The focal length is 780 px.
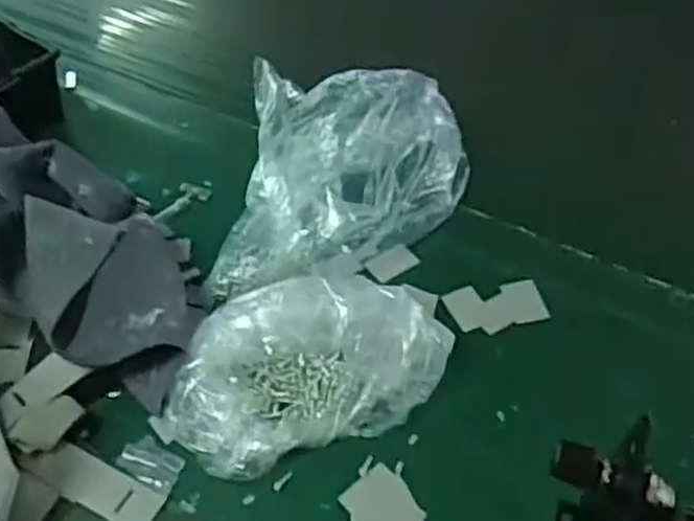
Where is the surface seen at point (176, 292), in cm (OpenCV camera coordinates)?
(-10.4, 1.9, 47.2)

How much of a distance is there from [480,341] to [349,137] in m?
0.160

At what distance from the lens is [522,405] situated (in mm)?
453

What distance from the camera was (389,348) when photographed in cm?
46.3

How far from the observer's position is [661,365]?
0.470 meters

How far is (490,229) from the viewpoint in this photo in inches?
21.85

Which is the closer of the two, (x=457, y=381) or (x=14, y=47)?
(x=457, y=381)

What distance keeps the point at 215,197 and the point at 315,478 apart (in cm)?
25.1

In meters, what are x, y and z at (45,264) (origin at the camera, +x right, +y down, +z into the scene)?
(-0.191, 0.002, 0.488)

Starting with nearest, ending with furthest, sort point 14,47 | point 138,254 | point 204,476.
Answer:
point 204,476
point 138,254
point 14,47

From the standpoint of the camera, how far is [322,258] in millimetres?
531

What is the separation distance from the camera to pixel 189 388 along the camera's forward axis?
443mm

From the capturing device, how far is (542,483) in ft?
1.356

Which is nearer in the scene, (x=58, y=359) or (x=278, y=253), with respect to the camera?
(x=58, y=359)

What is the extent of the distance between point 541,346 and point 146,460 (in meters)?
0.246

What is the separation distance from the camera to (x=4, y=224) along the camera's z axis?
21.53 inches

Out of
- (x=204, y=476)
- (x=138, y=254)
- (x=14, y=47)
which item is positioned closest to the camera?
(x=204, y=476)

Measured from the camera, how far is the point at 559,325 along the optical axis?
0.495m

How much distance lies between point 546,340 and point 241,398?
0.189 metres

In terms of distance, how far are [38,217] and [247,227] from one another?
0.140 m

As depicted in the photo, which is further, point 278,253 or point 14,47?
point 14,47

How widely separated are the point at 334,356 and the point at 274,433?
2.60 inches

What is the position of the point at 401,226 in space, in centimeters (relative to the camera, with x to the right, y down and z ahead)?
(3.7, -2.3, 53.4)
